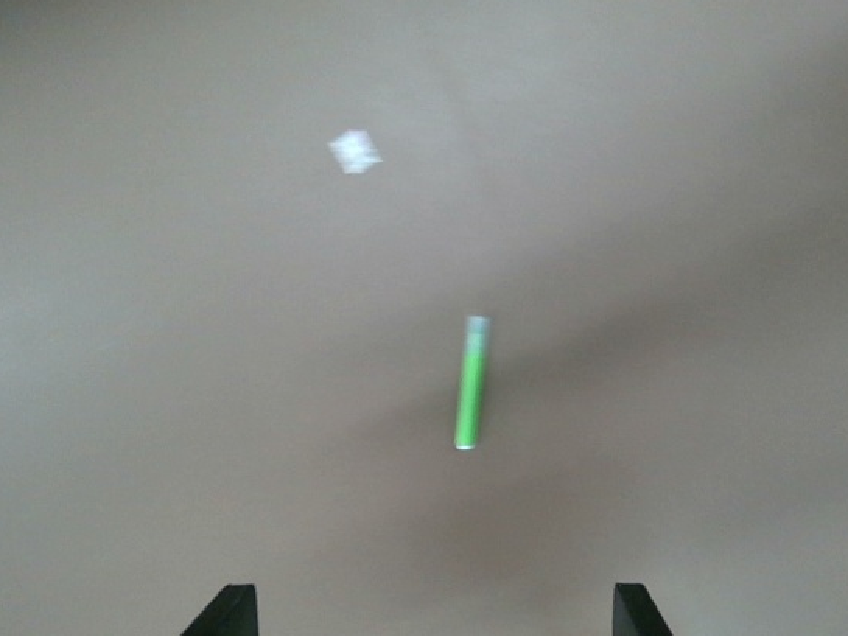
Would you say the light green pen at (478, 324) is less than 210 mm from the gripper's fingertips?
nope

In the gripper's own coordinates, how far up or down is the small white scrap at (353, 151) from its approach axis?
up: 212 mm

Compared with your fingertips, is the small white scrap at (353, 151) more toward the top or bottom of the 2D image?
top

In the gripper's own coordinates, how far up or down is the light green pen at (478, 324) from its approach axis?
up: 69 mm

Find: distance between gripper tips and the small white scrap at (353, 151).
about 420 mm

